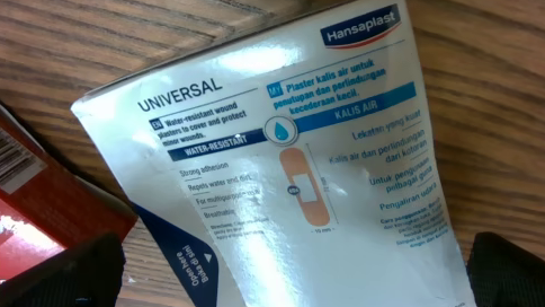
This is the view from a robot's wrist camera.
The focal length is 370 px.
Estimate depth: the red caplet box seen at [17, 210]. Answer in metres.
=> 0.106
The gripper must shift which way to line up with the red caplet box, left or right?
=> left
